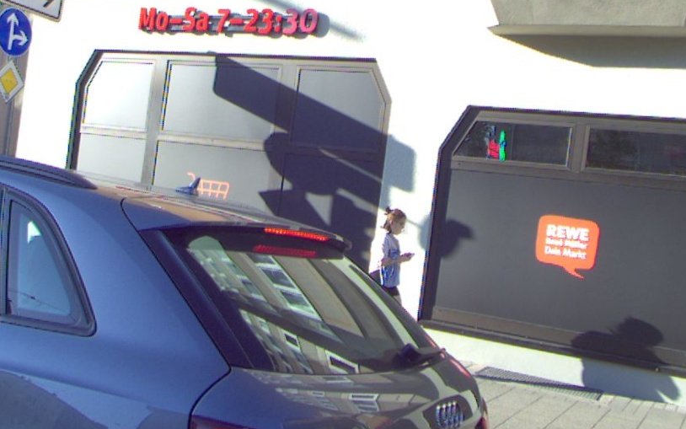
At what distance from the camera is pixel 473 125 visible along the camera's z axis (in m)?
9.63

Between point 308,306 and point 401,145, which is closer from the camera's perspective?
point 308,306

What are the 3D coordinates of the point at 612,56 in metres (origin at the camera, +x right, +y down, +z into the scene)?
(2.77, -1.58, 9.00)

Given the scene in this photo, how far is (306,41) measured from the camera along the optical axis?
10407mm

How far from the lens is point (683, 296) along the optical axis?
8.68 metres

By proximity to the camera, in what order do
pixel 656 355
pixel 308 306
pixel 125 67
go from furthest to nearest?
pixel 125 67 > pixel 656 355 > pixel 308 306

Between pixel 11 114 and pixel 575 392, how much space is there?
1113 inches

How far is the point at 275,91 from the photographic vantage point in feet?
34.9

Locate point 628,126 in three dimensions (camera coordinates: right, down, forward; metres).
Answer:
(2.91, -0.88, 8.95)

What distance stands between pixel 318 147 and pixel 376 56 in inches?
49.2

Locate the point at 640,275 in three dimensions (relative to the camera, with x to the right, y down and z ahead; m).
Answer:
(3.01, 0.59, 8.85)

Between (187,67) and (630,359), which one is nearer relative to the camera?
(630,359)

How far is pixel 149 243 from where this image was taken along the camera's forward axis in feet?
6.91

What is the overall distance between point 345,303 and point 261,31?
841cm

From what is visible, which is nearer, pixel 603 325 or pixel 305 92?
pixel 603 325

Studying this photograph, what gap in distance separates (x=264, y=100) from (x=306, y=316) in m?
8.10

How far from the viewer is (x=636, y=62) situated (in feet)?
29.2

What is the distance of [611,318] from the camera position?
8.93 metres

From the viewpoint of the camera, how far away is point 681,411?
840 centimetres

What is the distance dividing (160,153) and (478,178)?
440 centimetres

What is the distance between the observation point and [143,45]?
1147 centimetres

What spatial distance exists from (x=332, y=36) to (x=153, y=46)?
2.74 metres

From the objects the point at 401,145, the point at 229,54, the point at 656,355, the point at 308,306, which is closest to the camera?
the point at 308,306
